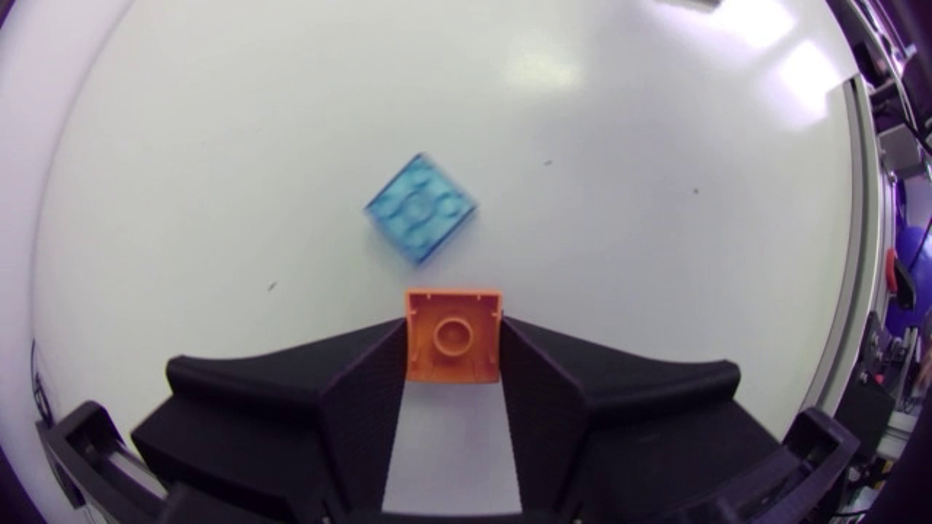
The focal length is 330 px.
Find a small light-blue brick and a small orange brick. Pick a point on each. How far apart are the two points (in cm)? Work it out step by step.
Small light-blue brick: at (420, 207), depth ≈ 12.2 cm
Small orange brick: at (453, 334), depth ≈ 10.9 cm
Difference in the image plane ≈ 4.5 cm
Depth difference = 12.2 - 10.9 = 1.3 cm
Distance = √(difference in the image plane² + depth difference²) = √(4.5² + 1.3²) = 4.7 cm
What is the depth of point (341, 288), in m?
0.140
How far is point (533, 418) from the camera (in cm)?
6.8
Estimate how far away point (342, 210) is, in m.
0.143
